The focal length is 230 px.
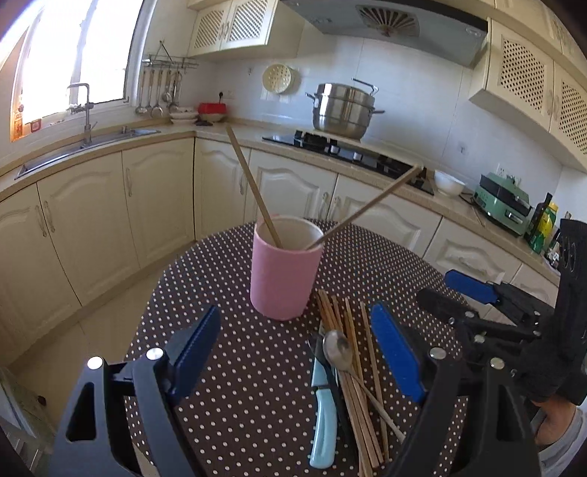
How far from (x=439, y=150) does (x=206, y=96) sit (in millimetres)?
1712

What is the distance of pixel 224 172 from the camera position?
3.575 feet

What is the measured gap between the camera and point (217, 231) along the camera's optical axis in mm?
1286

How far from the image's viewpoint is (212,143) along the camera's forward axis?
41.19 inches

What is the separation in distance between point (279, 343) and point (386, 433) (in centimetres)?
16.2

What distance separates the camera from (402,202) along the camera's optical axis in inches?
29.10

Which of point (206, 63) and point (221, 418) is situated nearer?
point (221, 418)

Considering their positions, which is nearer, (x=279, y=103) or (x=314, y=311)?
(x=314, y=311)

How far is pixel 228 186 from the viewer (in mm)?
1116

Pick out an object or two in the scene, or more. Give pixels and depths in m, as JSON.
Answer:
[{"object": "spoon", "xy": [338, 351], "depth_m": 0.243}, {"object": "knife", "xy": [324, 415], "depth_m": 0.176}, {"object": "pink holder", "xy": [284, 265], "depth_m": 0.239}, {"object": "worktop", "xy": [226, 370], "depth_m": 0.204}]

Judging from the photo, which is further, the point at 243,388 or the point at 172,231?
the point at 172,231

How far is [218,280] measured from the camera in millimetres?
318

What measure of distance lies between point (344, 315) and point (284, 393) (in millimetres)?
145

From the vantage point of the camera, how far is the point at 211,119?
1.443m

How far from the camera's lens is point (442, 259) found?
735 mm

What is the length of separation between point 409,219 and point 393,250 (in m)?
0.336

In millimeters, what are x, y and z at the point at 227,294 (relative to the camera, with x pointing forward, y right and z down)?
(297, -90, 76)

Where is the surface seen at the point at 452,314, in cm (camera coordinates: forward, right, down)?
(13.8, 12.1, 5.7)
